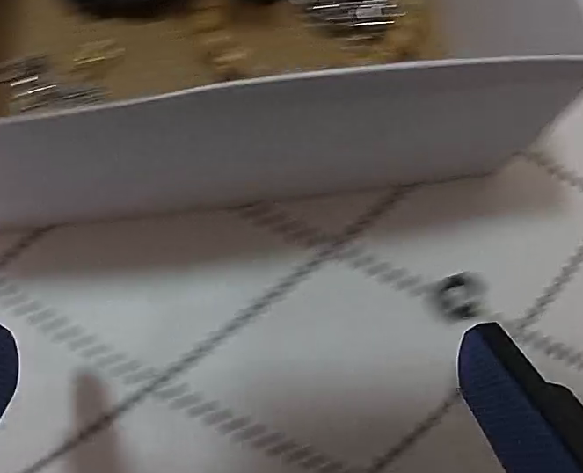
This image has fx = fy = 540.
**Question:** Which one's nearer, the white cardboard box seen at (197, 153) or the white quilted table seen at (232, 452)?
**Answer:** The white cardboard box, by the look of it.

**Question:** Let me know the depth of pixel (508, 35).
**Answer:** The camera is 13.7cm from pixel (508, 35).

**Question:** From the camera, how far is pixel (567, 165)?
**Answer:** Approximately 16.9cm.

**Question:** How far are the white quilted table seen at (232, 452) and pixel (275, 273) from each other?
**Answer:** It's about 5.2cm.

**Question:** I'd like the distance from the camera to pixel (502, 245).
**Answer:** Estimated at 16.0cm.

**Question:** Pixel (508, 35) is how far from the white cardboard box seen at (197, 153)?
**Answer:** They're about 9.4cm apart.

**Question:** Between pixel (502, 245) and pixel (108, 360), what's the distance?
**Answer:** Around 12.2cm, point to point.

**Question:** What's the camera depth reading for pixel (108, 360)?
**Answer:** About 14.3cm.

